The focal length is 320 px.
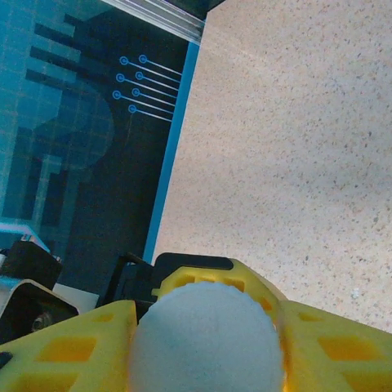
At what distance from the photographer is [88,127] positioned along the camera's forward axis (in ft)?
2.174

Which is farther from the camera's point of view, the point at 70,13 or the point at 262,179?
the point at 70,13

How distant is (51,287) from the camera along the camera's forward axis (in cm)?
13.6

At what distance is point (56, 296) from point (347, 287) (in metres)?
0.267

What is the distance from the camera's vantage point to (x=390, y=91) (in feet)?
0.967

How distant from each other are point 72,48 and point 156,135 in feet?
0.788

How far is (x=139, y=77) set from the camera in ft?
2.298

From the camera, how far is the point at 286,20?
44.4cm

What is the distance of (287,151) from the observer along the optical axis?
39.7cm

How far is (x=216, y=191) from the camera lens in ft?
1.712

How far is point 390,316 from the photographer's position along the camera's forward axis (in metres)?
0.260

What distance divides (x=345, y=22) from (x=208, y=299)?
0.384 meters

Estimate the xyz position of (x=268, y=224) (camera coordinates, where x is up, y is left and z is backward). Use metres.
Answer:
(-0.037, -0.092, -0.405)

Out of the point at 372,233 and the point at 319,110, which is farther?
the point at 319,110

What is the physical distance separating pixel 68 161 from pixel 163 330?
632 mm

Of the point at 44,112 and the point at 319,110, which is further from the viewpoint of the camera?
the point at 44,112

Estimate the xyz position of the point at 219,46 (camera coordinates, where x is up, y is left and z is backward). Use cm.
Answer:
(27.6, -4.5, -59.2)

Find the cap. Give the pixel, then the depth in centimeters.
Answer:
[205,339], 8.1 centimeters
